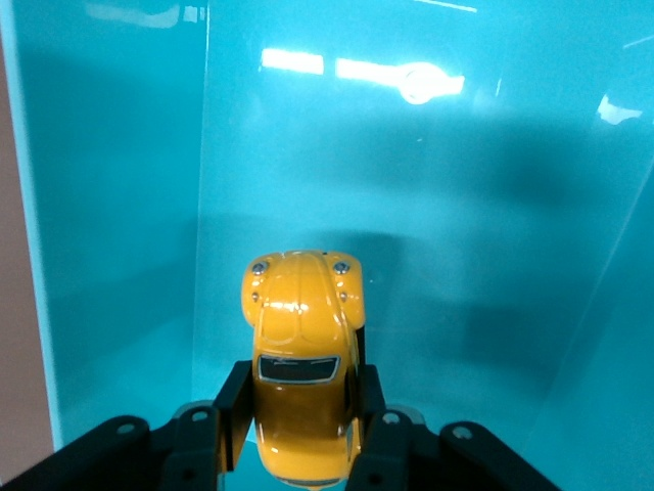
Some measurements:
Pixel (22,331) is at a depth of 12.0 inches.
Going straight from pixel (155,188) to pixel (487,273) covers 7.0 inches.
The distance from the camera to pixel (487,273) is 8.3 inches.
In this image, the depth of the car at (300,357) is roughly 5.6 inches.
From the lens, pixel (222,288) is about 10.0 inches away.
